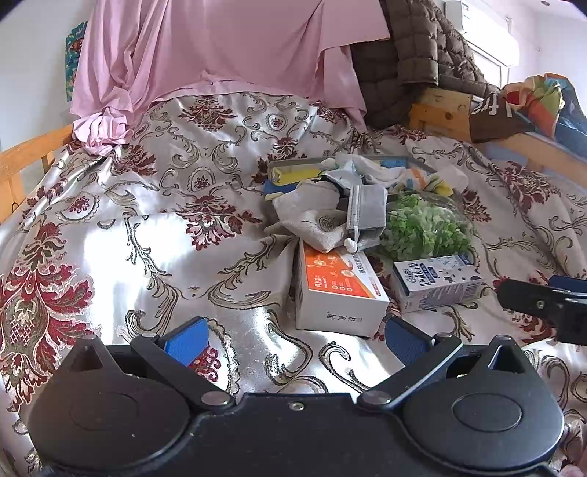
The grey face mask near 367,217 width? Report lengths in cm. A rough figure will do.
5

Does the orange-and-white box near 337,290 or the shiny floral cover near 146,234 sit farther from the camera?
shiny floral cover

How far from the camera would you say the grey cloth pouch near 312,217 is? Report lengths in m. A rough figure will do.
0.33

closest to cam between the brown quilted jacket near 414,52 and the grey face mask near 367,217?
grey face mask

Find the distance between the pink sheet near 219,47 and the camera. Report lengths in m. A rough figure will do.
0.81

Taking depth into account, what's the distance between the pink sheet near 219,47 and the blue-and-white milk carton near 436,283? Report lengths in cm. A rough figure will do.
109

